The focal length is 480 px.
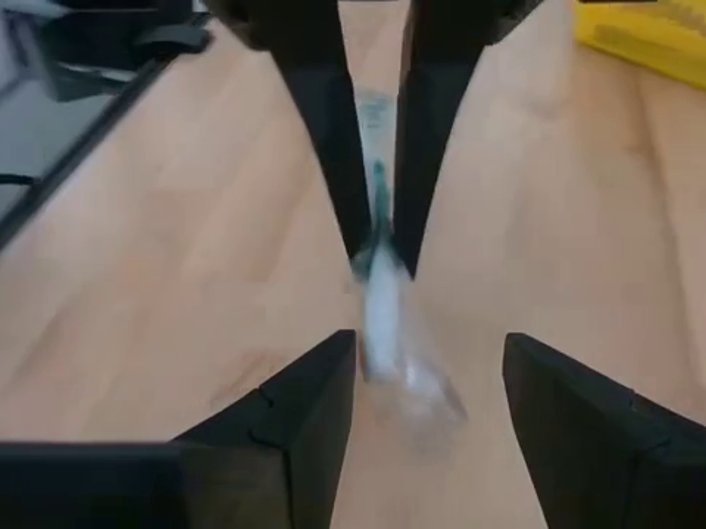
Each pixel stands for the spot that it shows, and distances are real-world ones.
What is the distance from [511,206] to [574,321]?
70mm

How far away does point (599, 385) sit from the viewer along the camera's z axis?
7.3 centimetres

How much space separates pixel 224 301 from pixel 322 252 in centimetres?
5.1

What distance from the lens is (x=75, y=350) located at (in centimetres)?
21.8

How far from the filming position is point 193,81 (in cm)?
34.9

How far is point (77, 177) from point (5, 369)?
0.126 m

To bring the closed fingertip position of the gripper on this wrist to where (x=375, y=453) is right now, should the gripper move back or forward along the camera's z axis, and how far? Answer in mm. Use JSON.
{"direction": "forward", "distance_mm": 63}

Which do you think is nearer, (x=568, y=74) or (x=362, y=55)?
(x=568, y=74)

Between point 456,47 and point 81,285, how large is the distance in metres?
0.213

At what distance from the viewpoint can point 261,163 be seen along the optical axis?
11.08 inches

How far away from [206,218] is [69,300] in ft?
0.242

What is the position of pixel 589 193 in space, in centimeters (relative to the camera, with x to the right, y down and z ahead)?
(12.0, -3.6, 23.3)

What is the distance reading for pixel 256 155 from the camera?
0.287 meters

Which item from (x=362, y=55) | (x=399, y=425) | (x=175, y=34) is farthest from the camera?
(x=175, y=34)

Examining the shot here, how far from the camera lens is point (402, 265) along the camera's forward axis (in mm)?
126

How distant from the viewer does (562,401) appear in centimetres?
7.4

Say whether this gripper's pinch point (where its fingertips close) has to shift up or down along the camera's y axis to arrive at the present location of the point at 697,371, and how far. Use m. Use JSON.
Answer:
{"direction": "down", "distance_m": 0.021}

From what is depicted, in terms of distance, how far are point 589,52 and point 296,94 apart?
28.3 centimetres

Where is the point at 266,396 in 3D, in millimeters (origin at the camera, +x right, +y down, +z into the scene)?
(-13, 20, 74)

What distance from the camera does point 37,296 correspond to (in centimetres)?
24.2

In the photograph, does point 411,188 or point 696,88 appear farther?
point 696,88

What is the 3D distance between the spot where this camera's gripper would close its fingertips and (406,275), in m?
0.025

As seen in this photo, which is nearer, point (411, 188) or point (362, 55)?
point (411, 188)

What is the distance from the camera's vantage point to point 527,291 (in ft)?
0.664

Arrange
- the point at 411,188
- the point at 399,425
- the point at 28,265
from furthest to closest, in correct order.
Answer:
the point at 28,265
the point at 399,425
the point at 411,188

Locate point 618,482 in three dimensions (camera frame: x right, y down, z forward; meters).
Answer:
(0.034, 0.028, 0.059)

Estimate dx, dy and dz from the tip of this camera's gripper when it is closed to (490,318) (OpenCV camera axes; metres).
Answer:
(0.038, 0.003, 0.090)
